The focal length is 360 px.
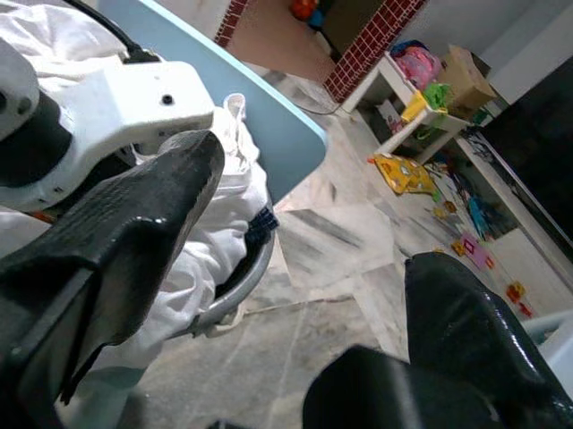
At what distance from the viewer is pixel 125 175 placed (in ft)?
0.23

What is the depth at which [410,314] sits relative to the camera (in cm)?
9.8

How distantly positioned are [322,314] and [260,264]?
2.460 feet

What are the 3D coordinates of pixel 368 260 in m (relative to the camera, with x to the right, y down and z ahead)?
(0.298, 0.176, 1.288)

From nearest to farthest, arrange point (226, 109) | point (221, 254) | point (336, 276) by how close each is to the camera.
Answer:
point (221, 254) < point (226, 109) < point (336, 276)

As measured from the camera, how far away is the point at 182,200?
0.07 metres

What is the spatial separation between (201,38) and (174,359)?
642 mm

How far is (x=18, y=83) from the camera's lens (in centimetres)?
14.9

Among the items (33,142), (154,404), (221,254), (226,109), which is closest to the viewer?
(33,142)

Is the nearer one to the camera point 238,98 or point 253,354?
point 238,98

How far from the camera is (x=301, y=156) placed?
0.49m

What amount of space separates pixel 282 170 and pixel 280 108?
83 mm

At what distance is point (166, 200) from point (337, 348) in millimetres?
1030

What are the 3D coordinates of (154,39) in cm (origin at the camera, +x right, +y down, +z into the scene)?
(-16.2, -21.4, 45.5)

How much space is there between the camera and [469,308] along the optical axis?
0.236 ft

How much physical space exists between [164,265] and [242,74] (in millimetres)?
435

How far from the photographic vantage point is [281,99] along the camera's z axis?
47.8 centimetres

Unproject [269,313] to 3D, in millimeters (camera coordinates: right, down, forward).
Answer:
(-40, 269, 957)

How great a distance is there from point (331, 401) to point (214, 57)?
468 mm

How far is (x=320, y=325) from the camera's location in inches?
40.01

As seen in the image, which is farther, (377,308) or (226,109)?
(377,308)

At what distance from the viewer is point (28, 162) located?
172mm
